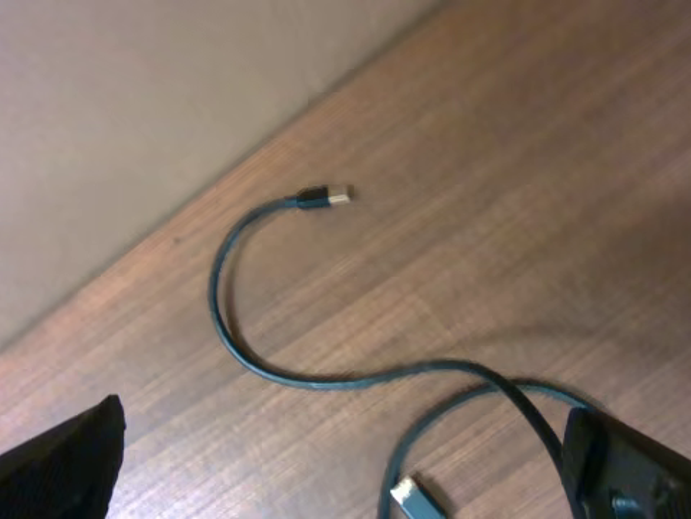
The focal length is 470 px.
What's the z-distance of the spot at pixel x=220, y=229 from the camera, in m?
0.31 m.
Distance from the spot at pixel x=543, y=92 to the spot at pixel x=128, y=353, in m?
0.31 m.
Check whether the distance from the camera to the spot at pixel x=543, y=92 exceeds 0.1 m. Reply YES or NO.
YES.
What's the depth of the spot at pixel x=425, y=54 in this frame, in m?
0.32 m.
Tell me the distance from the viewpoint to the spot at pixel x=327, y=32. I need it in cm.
28 cm.
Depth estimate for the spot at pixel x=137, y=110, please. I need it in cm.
25 cm.
